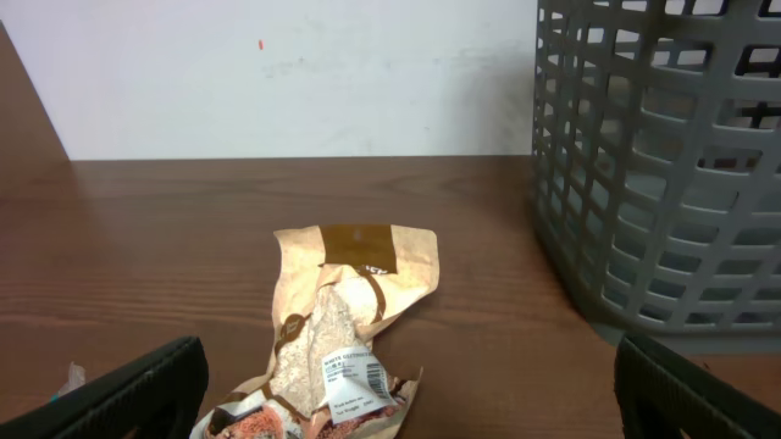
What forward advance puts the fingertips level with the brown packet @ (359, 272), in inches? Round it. Around 8 in forward.
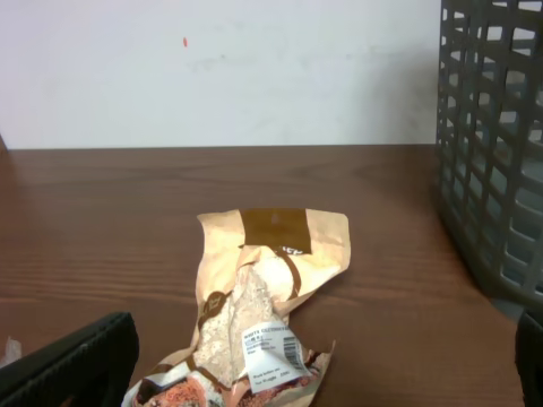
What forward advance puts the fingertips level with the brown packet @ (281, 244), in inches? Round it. Around 9 in forward.
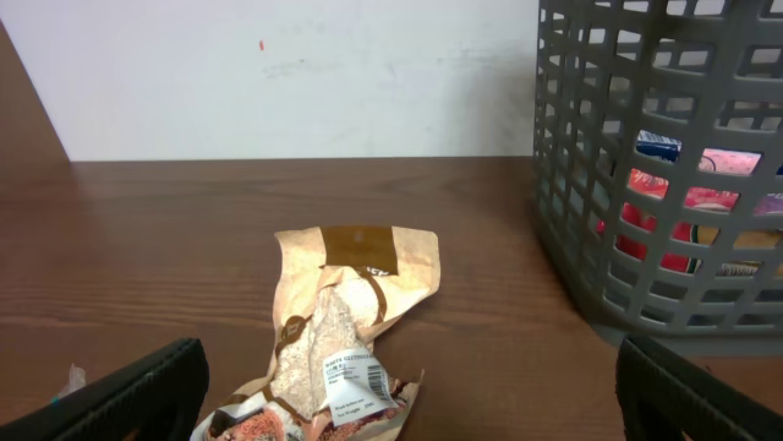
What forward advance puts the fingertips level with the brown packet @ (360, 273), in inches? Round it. Around 8 in forward.
